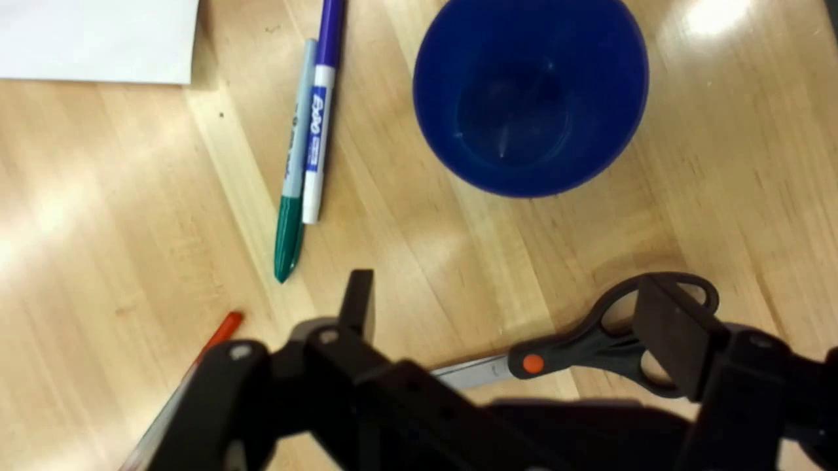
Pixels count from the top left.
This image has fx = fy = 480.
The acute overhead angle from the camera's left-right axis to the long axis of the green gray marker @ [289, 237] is 83°.
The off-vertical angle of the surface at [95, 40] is 83°.
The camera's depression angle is 79°.
